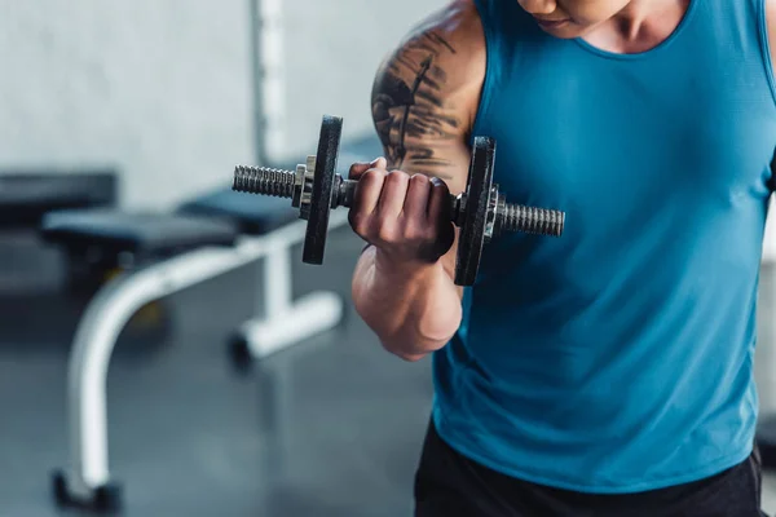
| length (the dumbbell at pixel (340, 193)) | 0.31 m |
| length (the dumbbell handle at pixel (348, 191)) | 0.32 m |
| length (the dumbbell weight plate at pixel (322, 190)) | 0.14 m |
